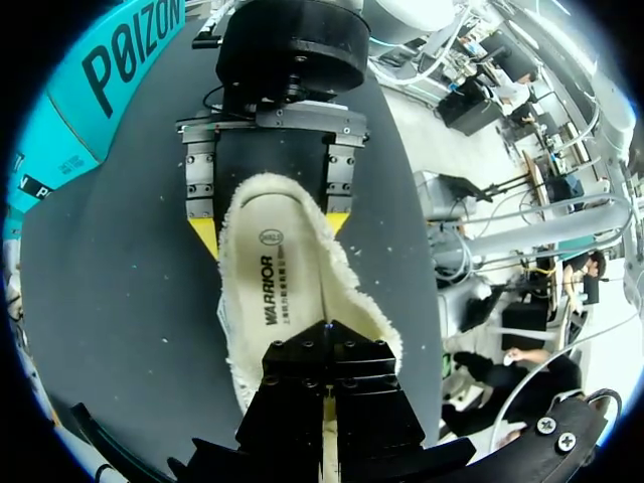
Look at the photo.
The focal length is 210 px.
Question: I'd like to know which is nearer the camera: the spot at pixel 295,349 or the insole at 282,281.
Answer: The spot at pixel 295,349

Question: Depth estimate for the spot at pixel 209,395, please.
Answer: 5.3 in

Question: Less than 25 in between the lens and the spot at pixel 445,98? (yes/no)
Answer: No

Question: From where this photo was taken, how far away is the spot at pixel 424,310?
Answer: 8.7 in

